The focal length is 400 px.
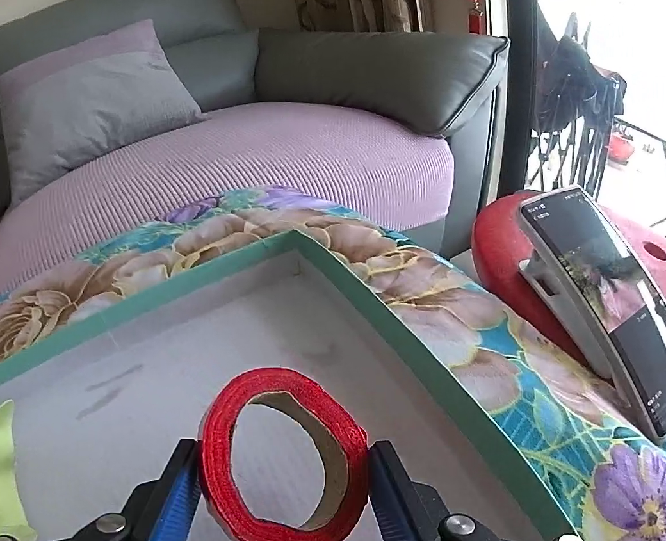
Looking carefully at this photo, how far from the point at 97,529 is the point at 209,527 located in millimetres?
80

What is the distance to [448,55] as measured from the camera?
2.109 feet

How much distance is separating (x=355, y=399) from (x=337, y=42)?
2.989ft

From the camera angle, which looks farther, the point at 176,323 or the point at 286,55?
the point at 286,55

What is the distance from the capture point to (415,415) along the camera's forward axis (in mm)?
159

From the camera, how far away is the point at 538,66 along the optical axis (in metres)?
0.98

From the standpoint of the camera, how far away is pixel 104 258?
319 millimetres

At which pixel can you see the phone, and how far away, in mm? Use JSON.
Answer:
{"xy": [613, 303], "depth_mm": 189}

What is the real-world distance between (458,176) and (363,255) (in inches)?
21.41

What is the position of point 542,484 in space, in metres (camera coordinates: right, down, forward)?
(0.073, 0.066, 0.104)

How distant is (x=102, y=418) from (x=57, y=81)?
0.78 meters

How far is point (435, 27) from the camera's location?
0.95 m

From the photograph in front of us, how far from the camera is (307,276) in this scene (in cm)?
22.9

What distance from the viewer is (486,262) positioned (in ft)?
0.97

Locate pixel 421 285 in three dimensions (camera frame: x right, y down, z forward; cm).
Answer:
(5.4, 0.8, 23.9)

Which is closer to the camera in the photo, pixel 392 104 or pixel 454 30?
pixel 392 104

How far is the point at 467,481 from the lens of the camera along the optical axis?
0.436ft

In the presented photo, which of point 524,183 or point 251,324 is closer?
point 251,324
